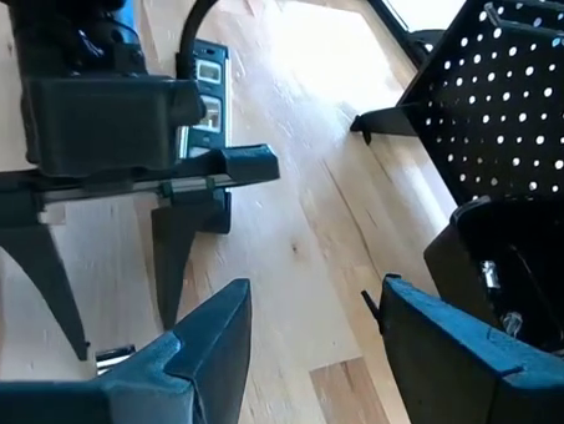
axial distance tip to the peg board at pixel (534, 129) ... 229 millimetres
TCP aim correction toward the peg board ... Right by 191 millimetres, up by 16 millimetres
